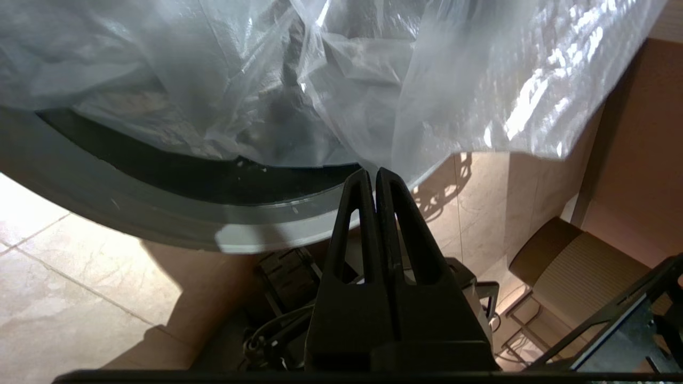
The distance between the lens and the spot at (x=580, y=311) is 1039 millimetres.
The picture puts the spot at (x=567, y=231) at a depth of 1158 millimetres.
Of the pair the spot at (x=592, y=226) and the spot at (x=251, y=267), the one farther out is the spot at (x=592, y=226).
